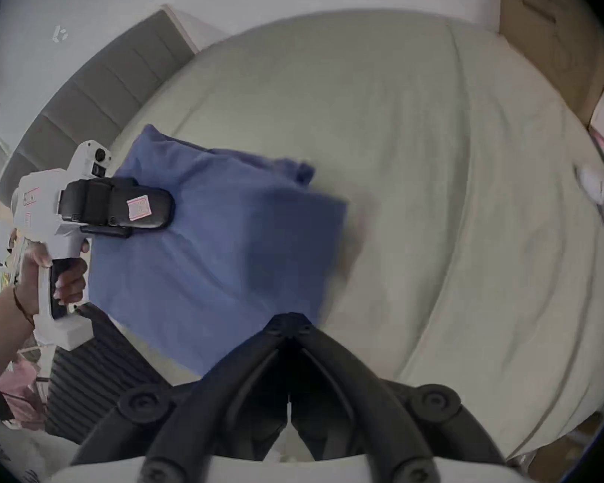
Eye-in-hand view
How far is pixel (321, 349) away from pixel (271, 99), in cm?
34 centimeters

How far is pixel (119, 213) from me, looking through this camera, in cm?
14 centimeters

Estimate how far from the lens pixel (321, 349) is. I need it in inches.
3 inches

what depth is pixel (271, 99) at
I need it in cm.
28 centimeters

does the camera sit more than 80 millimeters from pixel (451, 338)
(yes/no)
yes

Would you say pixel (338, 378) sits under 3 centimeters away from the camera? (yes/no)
no

